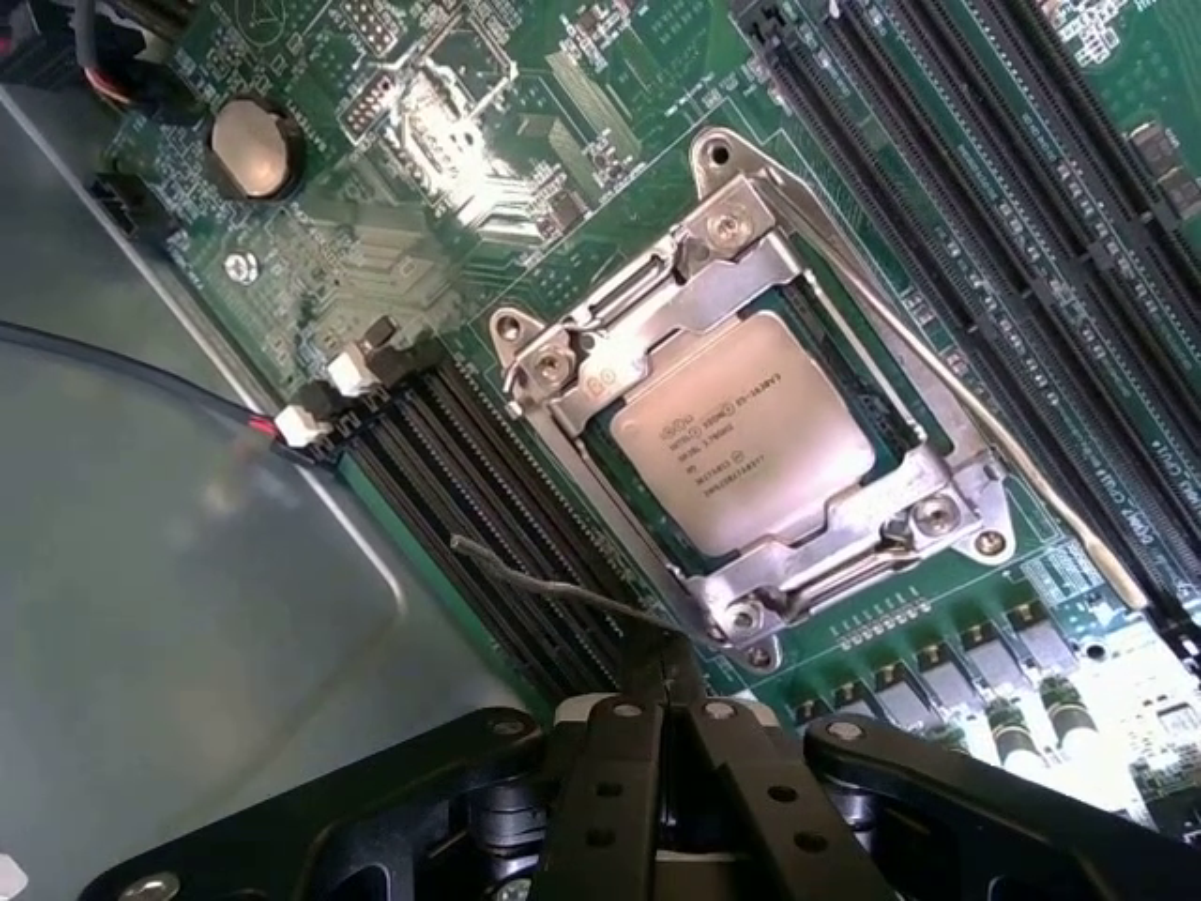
Q: What gripper opening do I need for the small square silver-topped cpu at [740, 436] in cm? Answer in a sentence.
A: From the image, the width of the small square silver-topped cpu at [740, 436] is estimated at 4.3 cm.
